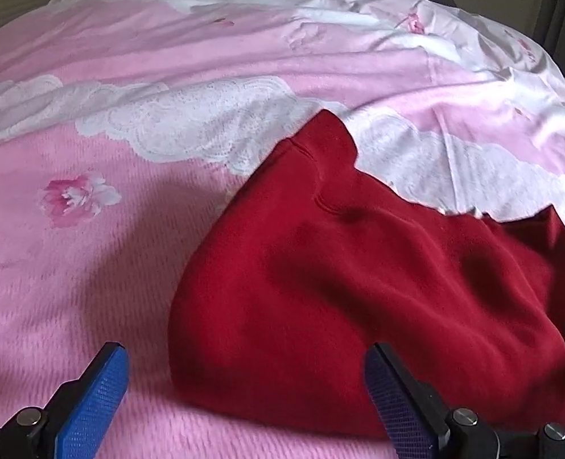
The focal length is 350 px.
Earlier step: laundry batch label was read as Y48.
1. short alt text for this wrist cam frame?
Red cloth on a bed, gripper fingers below
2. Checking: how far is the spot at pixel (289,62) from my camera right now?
Roughly 42.2 cm.
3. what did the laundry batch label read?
The laundry batch label read Y48.
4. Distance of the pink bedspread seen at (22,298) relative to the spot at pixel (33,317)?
Roughly 1.8 cm.
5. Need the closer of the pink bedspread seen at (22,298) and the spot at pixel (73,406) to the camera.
The spot at pixel (73,406).
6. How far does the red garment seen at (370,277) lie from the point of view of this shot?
Roughly 18.4 cm.
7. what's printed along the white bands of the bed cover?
The white bands have a lace-like pattern with scalloped edges.
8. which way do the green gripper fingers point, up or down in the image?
Up, but they're black and blue, not green
